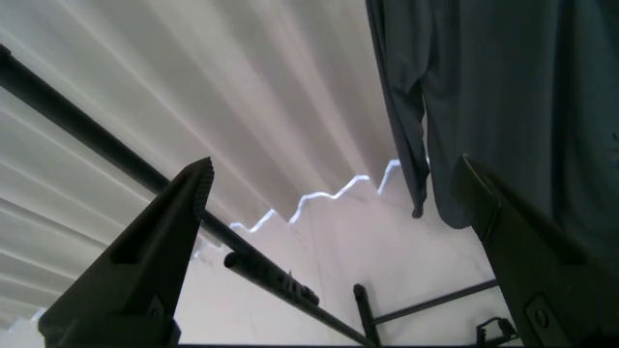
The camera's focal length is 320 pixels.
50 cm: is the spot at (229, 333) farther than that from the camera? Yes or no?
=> Yes.
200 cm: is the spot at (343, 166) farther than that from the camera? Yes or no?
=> No.
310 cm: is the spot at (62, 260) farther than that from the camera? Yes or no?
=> No.
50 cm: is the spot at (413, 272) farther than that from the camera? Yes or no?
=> Yes.
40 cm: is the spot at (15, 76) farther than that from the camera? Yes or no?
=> No.
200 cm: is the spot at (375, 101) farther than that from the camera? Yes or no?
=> No.
